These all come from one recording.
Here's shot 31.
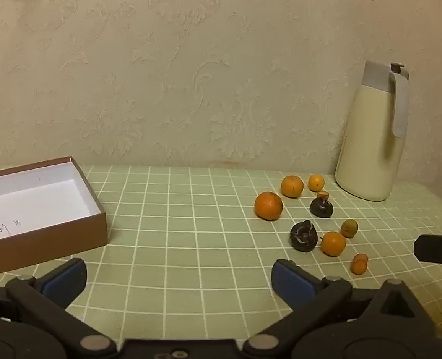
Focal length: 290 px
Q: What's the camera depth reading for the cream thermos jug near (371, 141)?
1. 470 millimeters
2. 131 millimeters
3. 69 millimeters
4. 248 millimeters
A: 1
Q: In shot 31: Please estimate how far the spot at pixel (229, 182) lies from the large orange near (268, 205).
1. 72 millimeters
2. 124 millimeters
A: 2
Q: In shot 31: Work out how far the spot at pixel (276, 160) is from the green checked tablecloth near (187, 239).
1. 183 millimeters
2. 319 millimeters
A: 2
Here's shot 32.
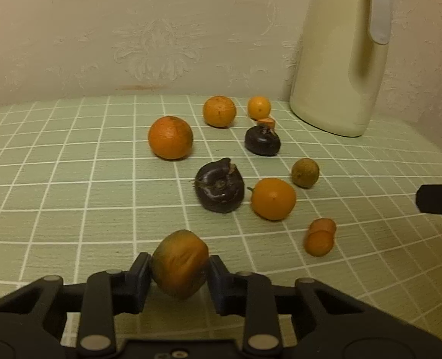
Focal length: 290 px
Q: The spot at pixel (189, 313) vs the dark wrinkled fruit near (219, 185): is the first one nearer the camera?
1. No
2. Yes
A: 2
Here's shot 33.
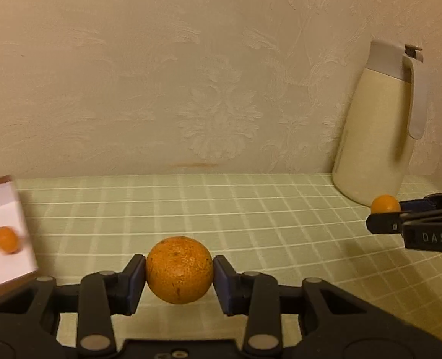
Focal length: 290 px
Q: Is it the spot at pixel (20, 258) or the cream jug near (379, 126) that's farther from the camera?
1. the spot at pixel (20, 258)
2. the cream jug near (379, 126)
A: 2
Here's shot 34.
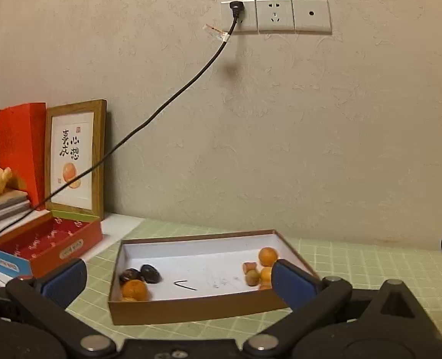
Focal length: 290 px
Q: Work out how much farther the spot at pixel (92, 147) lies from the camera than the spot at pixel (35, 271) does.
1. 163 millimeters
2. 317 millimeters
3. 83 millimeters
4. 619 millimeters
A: 2
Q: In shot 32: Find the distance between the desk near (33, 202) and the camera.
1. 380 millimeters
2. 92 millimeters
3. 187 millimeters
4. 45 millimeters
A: 3
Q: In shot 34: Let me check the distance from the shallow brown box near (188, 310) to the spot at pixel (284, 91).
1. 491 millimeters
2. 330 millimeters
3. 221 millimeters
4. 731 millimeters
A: 1
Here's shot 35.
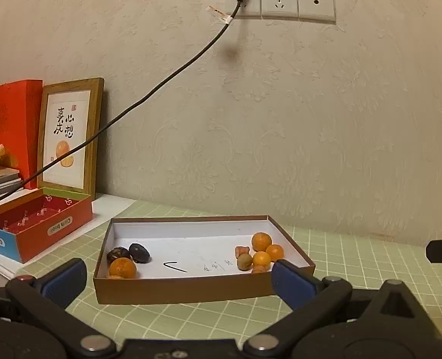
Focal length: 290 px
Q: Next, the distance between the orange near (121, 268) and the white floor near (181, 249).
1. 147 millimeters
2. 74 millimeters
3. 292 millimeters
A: 1
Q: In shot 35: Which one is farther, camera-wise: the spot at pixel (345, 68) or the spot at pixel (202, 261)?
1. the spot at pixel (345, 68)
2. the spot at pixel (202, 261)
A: 1
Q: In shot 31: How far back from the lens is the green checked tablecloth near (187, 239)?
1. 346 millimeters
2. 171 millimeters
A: 1
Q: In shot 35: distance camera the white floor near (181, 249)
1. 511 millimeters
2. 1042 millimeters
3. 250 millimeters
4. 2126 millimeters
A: 1
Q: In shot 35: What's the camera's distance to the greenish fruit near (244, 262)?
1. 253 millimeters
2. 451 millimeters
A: 2
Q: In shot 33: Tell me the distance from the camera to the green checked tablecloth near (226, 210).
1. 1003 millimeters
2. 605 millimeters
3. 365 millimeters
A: 3
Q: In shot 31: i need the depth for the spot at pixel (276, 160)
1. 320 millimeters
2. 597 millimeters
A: 2
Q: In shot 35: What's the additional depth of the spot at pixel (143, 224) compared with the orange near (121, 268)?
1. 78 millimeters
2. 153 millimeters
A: 2
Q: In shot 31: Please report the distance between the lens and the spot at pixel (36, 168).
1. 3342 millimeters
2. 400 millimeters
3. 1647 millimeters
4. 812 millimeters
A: 2
